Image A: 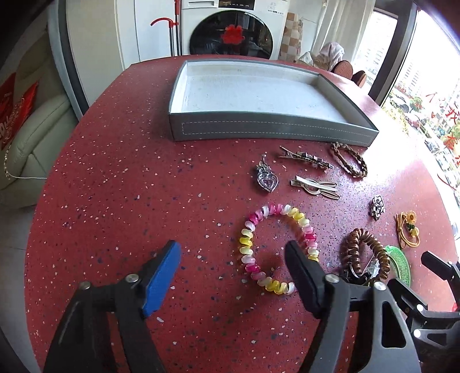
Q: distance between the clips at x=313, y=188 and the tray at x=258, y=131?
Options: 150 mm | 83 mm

83 mm

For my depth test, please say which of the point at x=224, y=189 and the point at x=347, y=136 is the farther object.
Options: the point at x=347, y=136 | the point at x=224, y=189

the point at x=347, y=136

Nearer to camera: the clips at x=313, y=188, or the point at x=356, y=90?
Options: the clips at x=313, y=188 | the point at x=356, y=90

the clips at x=313, y=188

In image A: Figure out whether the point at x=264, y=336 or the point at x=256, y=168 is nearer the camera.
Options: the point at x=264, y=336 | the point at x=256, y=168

the point at x=264, y=336

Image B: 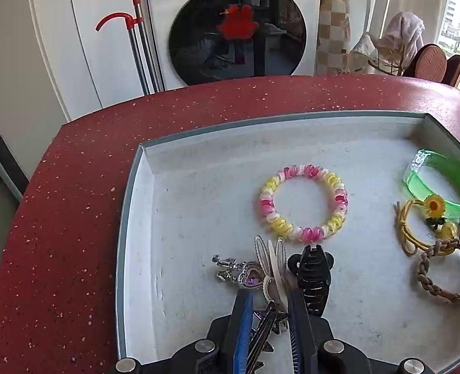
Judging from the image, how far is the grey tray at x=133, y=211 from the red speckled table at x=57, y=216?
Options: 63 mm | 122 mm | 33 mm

122 mm

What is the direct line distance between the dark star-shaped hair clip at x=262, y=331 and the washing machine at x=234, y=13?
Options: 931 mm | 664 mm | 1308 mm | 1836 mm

931 mm

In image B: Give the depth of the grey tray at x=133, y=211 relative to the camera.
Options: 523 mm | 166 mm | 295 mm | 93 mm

166 mm

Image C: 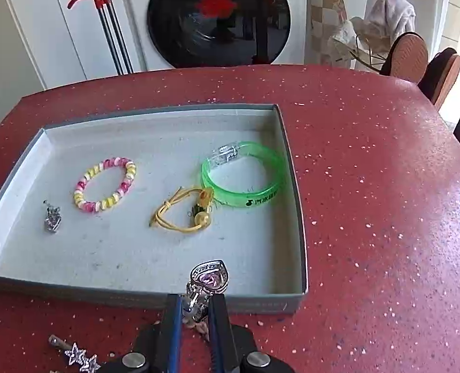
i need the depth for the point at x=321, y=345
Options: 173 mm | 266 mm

173 mm

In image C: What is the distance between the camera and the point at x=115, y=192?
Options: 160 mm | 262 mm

262 mm

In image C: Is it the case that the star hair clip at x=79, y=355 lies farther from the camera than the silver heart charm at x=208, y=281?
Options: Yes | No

Yes

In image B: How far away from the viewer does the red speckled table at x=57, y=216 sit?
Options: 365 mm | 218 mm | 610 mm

218 mm

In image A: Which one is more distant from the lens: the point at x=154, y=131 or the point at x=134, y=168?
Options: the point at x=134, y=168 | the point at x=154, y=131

the point at x=154, y=131

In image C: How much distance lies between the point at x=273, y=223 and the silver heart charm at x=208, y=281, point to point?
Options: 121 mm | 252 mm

121 mm

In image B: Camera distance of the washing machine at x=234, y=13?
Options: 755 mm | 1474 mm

755 mm

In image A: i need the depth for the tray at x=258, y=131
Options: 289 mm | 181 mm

181 mm

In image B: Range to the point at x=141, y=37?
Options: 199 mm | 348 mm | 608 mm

608 mm

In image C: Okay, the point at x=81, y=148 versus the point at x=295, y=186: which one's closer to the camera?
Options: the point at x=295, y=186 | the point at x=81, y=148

the point at x=295, y=186

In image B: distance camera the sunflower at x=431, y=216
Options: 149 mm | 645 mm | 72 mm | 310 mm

149 mm

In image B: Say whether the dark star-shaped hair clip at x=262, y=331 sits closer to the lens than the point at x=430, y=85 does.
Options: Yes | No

Yes

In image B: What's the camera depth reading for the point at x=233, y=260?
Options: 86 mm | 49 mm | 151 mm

151 mm

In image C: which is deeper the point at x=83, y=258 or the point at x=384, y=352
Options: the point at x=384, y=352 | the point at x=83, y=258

the point at x=83, y=258

